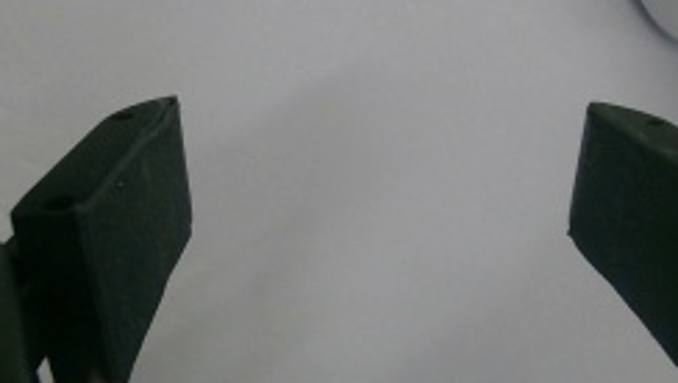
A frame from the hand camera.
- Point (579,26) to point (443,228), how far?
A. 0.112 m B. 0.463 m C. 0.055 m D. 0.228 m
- A.
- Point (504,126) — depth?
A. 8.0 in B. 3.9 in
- A.
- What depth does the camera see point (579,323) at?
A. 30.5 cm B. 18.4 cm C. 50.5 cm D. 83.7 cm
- B.
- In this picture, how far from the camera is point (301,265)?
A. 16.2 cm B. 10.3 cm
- A.
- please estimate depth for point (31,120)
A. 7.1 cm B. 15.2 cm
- B.
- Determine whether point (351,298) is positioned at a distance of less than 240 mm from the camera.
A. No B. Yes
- B.
